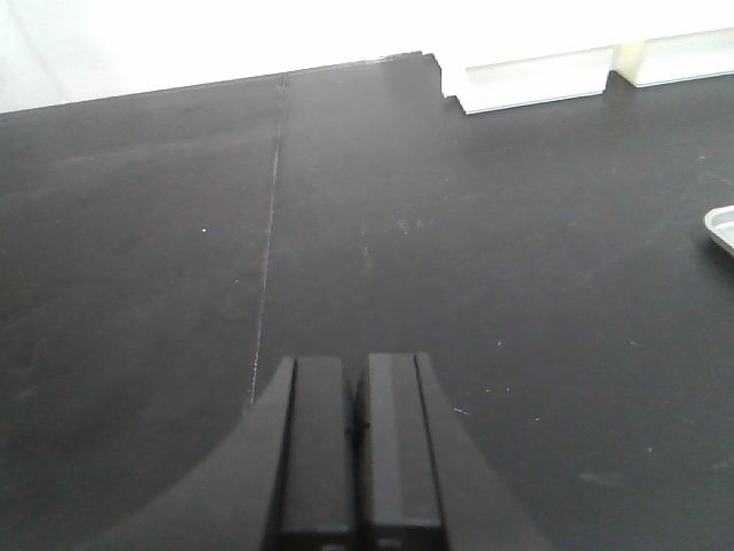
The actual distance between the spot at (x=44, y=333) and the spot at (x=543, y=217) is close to 33 centimetres.
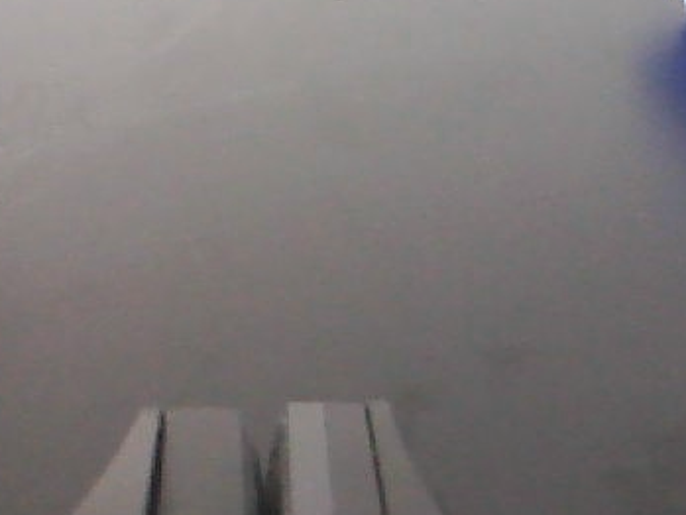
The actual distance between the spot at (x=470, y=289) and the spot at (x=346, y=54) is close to 19 centimetres.
